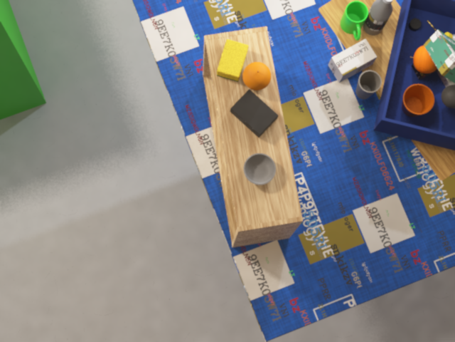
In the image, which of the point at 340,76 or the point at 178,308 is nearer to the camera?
the point at 340,76

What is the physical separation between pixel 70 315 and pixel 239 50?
4.719 feet

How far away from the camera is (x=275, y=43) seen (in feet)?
9.025

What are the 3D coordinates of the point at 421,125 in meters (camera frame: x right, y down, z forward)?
(0.561, -0.130, 2.715)

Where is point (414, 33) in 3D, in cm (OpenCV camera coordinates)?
(55.0, -40.3, 277.0)

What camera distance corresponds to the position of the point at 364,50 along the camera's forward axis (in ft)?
8.796

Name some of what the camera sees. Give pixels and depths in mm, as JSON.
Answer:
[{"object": "sponge", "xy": [232, 60], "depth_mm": 2351}]

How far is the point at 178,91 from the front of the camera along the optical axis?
8.895 ft

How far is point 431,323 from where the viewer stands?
3.420 meters

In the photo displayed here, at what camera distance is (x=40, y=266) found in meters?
3.408

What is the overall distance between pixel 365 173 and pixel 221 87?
1.824ft

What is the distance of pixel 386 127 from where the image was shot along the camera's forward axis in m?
2.656

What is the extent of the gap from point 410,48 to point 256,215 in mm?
798

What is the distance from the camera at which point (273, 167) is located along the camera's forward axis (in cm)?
232.3

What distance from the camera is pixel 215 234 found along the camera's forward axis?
3.455m

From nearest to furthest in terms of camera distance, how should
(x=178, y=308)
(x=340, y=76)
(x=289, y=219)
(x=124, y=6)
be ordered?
(x=289, y=219)
(x=340, y=76)
(x=178, y=308)
(x=124, y=6)

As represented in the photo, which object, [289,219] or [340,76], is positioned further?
[340,76]

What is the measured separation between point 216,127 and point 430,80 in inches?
25.29
